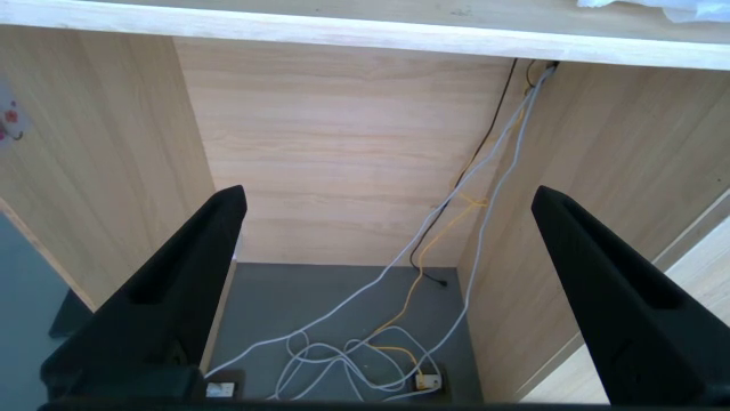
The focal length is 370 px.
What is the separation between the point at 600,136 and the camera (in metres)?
0.610

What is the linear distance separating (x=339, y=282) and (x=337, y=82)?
624mm

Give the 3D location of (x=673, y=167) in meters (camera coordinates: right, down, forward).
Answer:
(0.380, -0.062, 0.482)

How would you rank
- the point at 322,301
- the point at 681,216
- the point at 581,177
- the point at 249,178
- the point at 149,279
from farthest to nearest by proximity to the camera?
the point at 322,301
the point at 249,178
the point at 581,177
the point at 681,216
the point at 149,279

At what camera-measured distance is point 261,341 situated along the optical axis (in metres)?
1.066

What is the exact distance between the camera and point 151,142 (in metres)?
0.662

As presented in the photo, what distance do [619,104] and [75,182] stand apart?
76.3 centimetres

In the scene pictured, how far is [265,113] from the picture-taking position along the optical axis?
840 mm

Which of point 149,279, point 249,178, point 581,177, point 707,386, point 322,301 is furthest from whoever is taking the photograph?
point 322,301

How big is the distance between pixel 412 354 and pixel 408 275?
244 mm

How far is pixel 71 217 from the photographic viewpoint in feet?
1.582

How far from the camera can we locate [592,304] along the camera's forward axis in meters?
0.101

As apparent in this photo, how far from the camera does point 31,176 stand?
16.60 inches

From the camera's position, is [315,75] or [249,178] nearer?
[315,75]

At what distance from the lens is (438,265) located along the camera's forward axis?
4.101 ft

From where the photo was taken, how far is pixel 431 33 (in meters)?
0.244

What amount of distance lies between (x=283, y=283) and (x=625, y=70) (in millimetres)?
978

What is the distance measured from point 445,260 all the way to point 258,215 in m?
0.593

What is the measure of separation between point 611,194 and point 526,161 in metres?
0.259

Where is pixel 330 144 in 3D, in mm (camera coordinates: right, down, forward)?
(-90, -168, 903)

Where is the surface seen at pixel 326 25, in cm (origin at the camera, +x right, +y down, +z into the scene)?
(-2.6, -11.9, 23.9)

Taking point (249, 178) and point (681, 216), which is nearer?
point (681, 216)

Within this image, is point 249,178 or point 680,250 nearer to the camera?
point 680,250
